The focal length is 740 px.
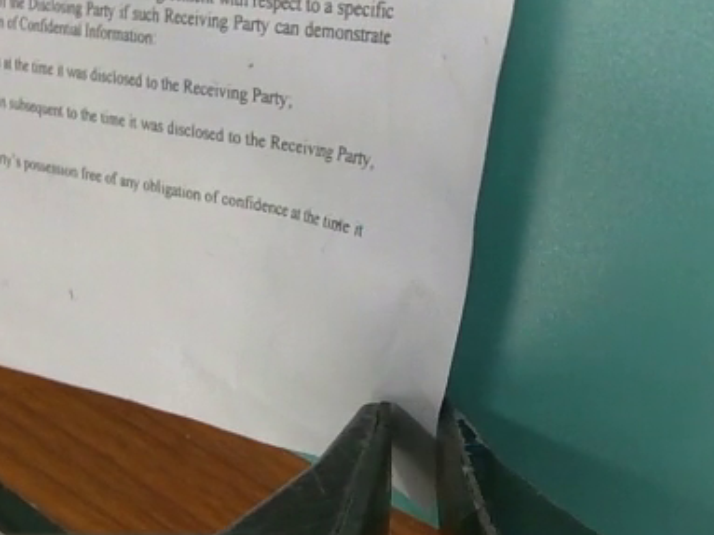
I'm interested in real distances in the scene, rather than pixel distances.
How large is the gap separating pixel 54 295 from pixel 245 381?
59 millimetres

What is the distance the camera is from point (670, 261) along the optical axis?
0.443 feet

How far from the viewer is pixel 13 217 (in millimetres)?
200

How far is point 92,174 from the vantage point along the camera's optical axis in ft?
0.614

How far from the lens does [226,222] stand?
0.174 m

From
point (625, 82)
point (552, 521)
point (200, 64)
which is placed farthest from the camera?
point (200, 64)

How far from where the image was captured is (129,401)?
0.642 feet

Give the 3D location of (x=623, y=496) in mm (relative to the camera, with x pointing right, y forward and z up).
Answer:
(56, 146, -48)

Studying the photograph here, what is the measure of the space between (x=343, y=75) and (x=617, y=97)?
5.6 cm

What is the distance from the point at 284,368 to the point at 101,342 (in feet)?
0.177

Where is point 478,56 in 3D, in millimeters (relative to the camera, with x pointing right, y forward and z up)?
(24, 144, 41)

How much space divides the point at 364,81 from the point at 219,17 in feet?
0.120

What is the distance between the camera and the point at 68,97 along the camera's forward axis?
0.610 ft

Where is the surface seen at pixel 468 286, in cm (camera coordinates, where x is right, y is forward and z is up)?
(2.4, 15.3, -0.4)

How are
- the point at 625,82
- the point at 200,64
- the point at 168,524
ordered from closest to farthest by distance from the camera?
the point at 625,82 < the point at 200,64 < the point at 168,524

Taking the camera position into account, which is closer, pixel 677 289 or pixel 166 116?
pixel 677 289

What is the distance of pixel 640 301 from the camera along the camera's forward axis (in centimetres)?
13.9

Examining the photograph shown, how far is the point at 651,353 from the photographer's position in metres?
0.139

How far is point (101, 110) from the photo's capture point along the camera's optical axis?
0.183m

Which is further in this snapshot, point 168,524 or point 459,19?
point 168,524

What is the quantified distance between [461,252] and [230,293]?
0.189 ft

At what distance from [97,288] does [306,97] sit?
0.076 meters
